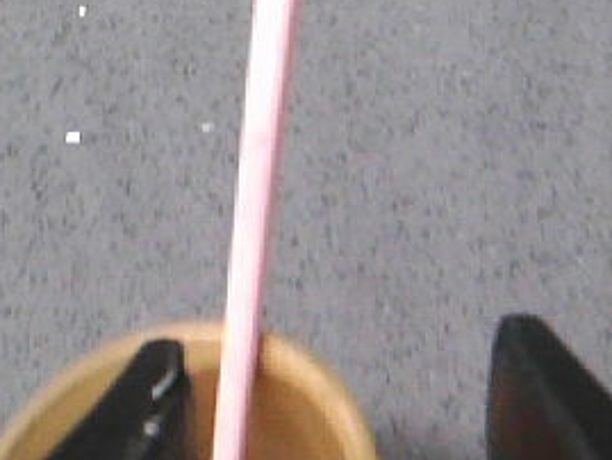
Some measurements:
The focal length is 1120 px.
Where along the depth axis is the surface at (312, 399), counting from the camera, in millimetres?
230
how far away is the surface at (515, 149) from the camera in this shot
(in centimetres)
41.2
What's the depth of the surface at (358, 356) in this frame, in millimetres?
373
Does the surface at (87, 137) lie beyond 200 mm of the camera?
yes
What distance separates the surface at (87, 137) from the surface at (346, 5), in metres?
0.119
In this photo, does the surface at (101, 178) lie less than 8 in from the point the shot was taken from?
no
